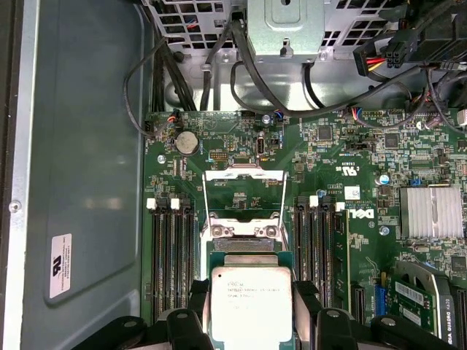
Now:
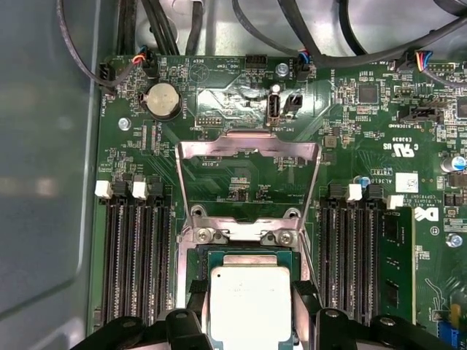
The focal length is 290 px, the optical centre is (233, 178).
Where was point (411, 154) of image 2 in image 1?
[355, 174]
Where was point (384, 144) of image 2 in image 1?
[336, 167]
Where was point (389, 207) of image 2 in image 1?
[336, 210]
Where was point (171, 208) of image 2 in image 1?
[194, 214]
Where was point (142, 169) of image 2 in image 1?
[174, 189]
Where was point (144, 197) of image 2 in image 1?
[178, 208]
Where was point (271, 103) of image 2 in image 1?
[259, 144]
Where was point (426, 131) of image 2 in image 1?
[364, 157]
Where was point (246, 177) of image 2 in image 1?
[244, 192]
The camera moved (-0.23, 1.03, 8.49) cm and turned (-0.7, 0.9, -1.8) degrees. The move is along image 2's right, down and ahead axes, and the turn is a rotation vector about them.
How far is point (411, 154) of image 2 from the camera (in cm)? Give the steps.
In image 1: (355, 174)
Lens distortion: small
Without the rotation = (355, 174) rotated by (0.7, -0.9, 1.8) degrees = (350, 174)
Shift in x = 350 − 411 = -61 px
Pixels from centre = 350 − 233 = 117 px
Depth = (focal length × move right − pixels from centre × move ahead) ÷ shift = (290 × (-0.23) − 117 × 8.49) ÷ (-61) = (-66.7 − 993.33) ÷ (-61) = -1060.03 ÷ (-61) = 17.4 cm
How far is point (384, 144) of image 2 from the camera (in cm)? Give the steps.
In image 1: (336, 167)
Lens distortion: small
Without the rotation = (336, 167) rotated by (0.7, -0.9, 1.8) degrees = (331, 167)
Shift in x = 331 − 384 = -53 px
Pixels from centre = 331 − 233 = 98 px
Depth = (focal length × move right − pixels from centre × move ahead) ÷ shift = (290 × (-0.23) − 98 × 8.49) ÷ (-53) = (-66.7 − 832.02) ÷ (-53) = -898.72 ÷ (-53) = 17.0 cm
